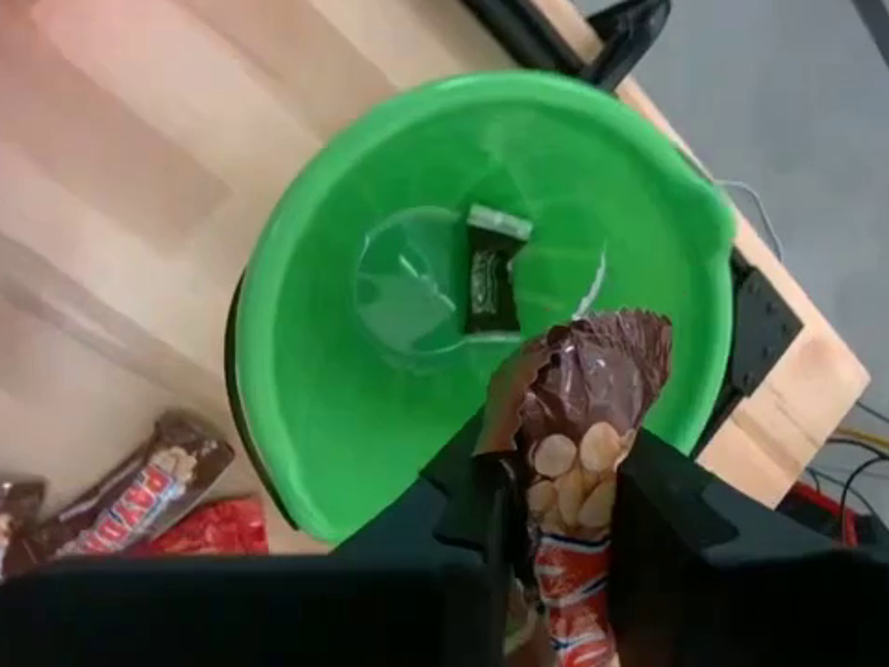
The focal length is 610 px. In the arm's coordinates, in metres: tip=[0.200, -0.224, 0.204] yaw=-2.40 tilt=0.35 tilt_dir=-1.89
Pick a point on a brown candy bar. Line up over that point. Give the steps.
Brown candy bar: pixel (575, 427)
Going straight down, the gripper lands at: (400, 292)
Gap right in the image ≈ -0.008 m (measured in the arm's xy plane; from this camera angle, the point appears right of the landing spot)
Gap up in the image ≈ 0.010 m (measured in the arm's xy plane; from this camera angle, the point appears below the landing spot)
Image right, in the arm's axes = (cos(yaw), sin(yaw)) = (cos(-2.40), sin(-2.40)) = (-0.737, -0.675)
Image up, in the arm's axes = (-sin(yaw), cos(yaw)) = (0.675, -0.737)
Move = gap right × image right + gap up × image up = -0.008 × (-0.737, -0.675) + 0.010 × (0.675, -0.737) = (0.013, -0.002) m
Target = tip + move = (0.200, -0.224) + (0.013, -0.002) = (0.213, -0.226) m
Distance to move = √(0.013² + (-0.002)²) = 0.013 m
Lined up before the move (within 0.02 m)? 0.013 < 0.02, so yes
